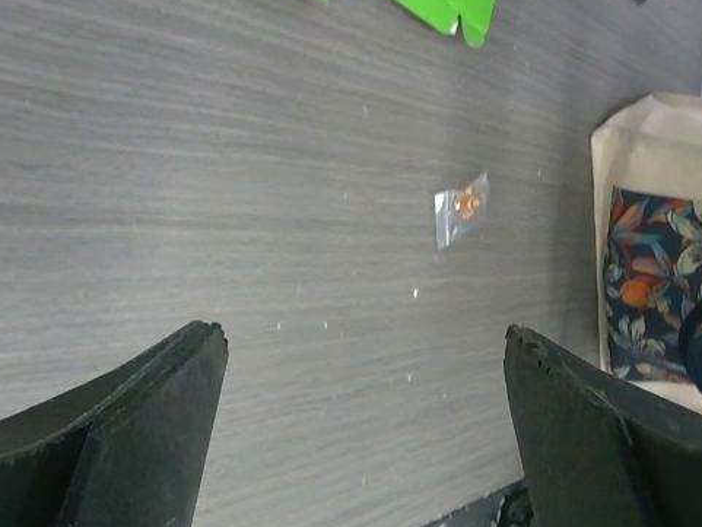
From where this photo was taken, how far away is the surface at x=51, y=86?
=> 22.8 centimetres
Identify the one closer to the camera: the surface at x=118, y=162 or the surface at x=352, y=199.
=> The surface at x=118, y=162
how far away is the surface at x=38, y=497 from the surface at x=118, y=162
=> 20.5 centimetres
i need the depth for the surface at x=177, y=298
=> 27.9 centimetres
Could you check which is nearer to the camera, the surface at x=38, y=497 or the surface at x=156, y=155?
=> The surface at x=38, y=497
